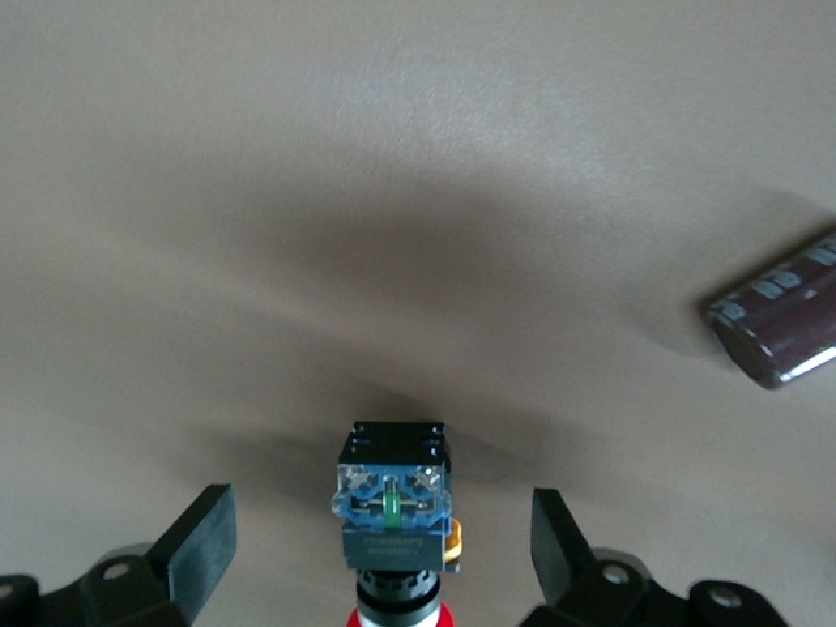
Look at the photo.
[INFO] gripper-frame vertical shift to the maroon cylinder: Up by 5.9 centimeters.
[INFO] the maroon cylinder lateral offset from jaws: Right by 10.8 centimeters.
